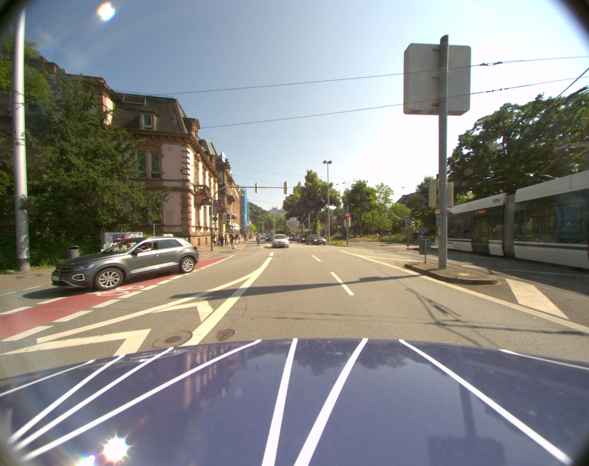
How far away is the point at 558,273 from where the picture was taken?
8.54 meters

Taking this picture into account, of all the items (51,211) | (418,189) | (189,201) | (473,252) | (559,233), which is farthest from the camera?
(418,189)

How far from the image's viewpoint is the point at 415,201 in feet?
195

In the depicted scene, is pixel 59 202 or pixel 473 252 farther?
pixel 473 252

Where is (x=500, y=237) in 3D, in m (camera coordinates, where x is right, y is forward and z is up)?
(11.21, 11.34, -0.10)

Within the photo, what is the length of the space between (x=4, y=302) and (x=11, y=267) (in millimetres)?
5830

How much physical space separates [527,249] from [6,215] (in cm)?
2396

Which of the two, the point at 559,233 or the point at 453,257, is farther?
the point at 453,257

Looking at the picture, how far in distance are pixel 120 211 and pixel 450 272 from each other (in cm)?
1830

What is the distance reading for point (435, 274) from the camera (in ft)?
25.8

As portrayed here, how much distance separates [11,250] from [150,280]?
8040 millimetres

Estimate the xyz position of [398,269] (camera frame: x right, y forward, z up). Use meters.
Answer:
(4.85, 9.71, -1.61)

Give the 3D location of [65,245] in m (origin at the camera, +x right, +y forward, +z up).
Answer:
(-13.31, 11.94, -0.56)

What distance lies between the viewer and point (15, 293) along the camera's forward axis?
23.0 ft

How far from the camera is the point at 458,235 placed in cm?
1584

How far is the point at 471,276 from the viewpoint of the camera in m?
8.15

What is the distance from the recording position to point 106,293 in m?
6.09

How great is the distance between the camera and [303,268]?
10813 millimetres

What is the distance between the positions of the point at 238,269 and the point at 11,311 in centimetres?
639

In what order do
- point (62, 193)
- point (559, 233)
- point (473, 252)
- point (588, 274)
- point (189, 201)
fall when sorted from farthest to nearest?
point (189, 201)
point (473, 252)
point (62, 193)
point (559, 233)
point (588, 274)

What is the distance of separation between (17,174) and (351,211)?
48.8 meters

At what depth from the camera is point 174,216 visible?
1792cm

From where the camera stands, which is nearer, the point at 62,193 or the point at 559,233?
the point at 559,233
